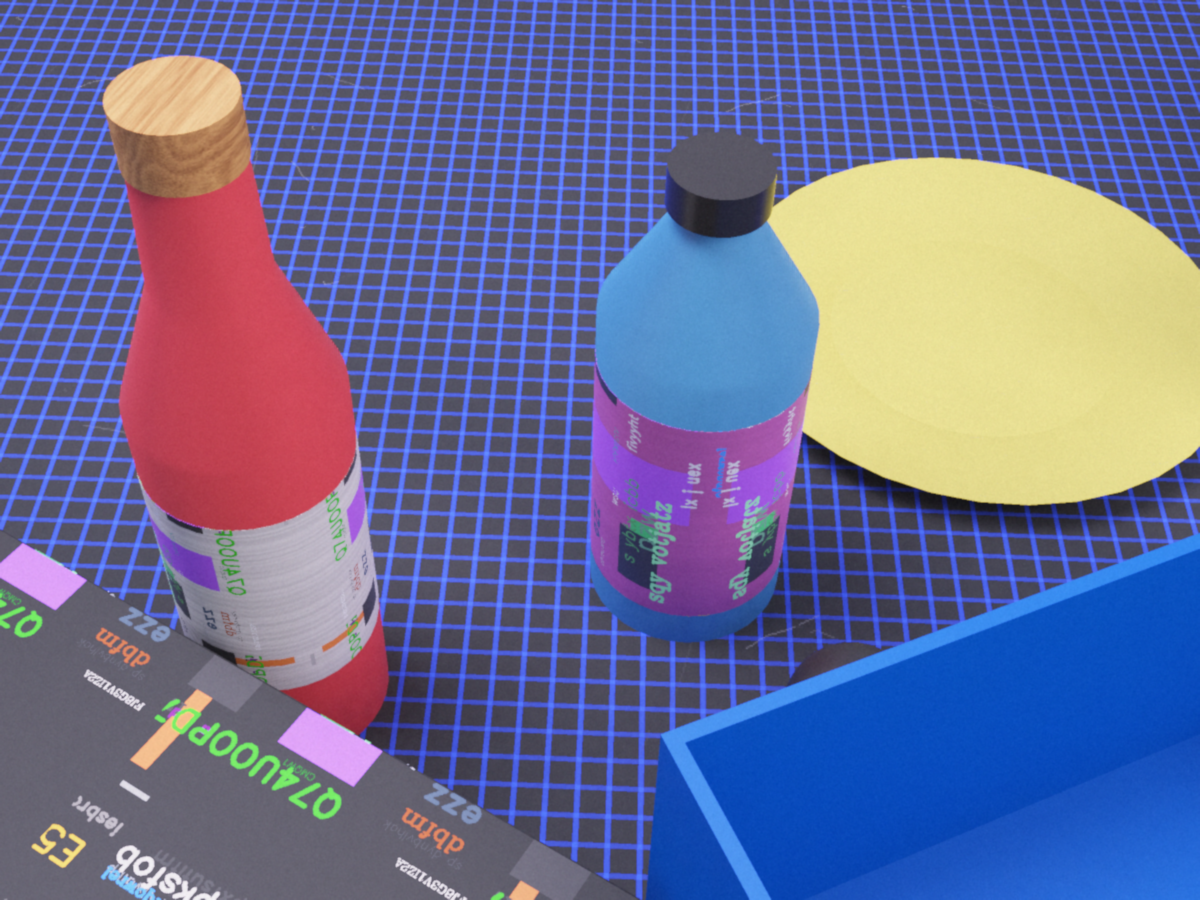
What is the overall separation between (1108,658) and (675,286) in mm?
158

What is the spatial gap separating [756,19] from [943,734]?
467 mm

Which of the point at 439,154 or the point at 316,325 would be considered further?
the point at 439,154

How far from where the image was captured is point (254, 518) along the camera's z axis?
416 mm

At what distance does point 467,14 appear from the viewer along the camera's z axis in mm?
792

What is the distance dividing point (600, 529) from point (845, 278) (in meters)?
0.195

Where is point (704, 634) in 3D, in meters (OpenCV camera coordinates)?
(0.035, 0.062, 0.535)

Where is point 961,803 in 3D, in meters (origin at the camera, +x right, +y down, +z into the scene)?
(0.107, 0.105, 0.470)

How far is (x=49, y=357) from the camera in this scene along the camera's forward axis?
62.3 cm

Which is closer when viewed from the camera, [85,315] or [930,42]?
[85,315]

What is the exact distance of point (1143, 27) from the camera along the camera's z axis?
796 millimetres

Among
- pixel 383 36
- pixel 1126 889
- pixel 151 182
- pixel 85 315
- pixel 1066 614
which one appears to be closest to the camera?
pixel 151 182

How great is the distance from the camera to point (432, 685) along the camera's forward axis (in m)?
0.523

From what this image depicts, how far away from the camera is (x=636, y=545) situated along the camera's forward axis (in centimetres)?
50.8

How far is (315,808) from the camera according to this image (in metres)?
0.421

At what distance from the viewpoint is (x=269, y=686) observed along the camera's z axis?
446mm

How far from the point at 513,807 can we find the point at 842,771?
12.0 centimetres
